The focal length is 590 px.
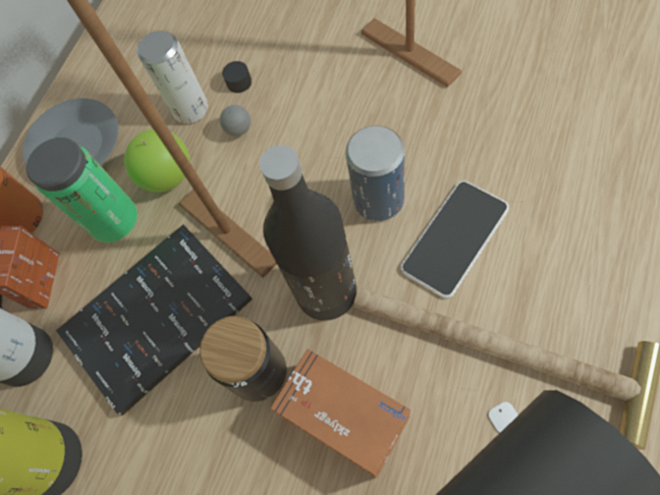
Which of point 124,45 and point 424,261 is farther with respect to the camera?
point 124,45

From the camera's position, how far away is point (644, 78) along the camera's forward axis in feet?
2.608

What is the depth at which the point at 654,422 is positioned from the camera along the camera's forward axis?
2.057 ft

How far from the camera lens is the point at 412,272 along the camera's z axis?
715mm

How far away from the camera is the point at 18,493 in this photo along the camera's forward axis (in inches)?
23.35

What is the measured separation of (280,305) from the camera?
28.60 inches

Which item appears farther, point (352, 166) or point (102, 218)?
point (102, 218)

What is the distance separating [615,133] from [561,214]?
0.463ft

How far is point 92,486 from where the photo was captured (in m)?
0.667

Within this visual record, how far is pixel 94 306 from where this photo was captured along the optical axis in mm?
738

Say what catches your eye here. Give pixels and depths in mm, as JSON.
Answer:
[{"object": "hammer", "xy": [541, 359], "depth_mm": 641}, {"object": "book", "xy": [151, 318], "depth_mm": 723}, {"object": "ball", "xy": [235, 120], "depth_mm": 797}, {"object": "jar", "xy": [82, 189], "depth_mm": 672}]

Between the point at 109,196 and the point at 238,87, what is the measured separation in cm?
25.3

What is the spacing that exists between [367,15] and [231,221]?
0.387 metres

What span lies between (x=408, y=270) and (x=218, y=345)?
0.251 m

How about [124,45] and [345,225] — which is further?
[124,45]

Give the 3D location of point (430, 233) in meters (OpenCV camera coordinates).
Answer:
(0.124, -0.017, 0.733)

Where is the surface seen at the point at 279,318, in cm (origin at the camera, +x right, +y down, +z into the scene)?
(-6.1, 8.6, 72.0)

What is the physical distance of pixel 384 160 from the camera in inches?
25.57
